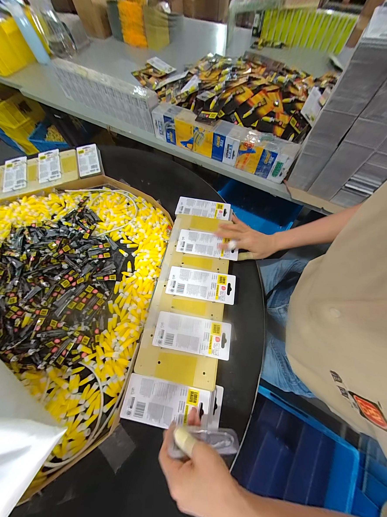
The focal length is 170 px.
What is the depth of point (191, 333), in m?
0.347
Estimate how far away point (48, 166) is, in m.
0.568
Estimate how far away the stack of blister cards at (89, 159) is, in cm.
59.9
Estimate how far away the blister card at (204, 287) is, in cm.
39.3
